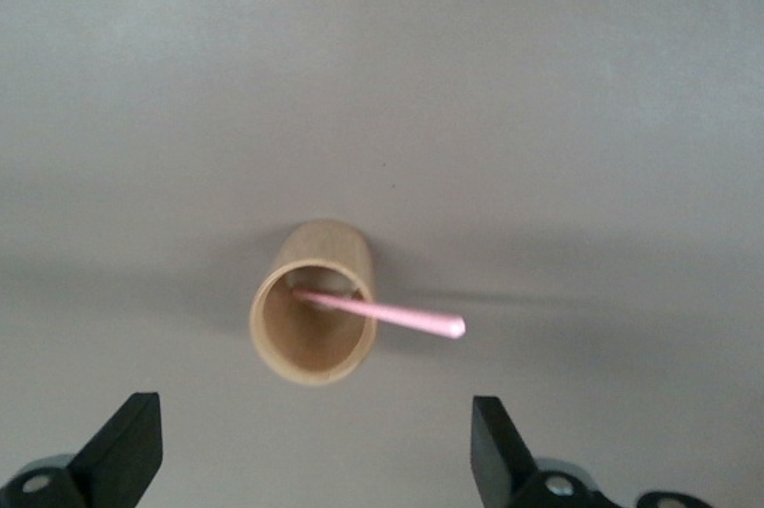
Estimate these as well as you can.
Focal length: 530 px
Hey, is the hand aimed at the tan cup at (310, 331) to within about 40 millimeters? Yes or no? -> no
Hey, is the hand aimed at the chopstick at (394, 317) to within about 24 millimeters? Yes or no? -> no
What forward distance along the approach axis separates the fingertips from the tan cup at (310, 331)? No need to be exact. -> approx. 24 centimeters
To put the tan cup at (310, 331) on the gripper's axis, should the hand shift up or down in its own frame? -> down
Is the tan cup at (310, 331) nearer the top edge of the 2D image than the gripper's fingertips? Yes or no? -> yes
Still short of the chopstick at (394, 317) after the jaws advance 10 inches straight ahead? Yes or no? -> no
